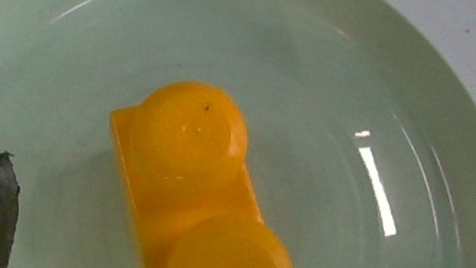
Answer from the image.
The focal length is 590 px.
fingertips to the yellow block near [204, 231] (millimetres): 26
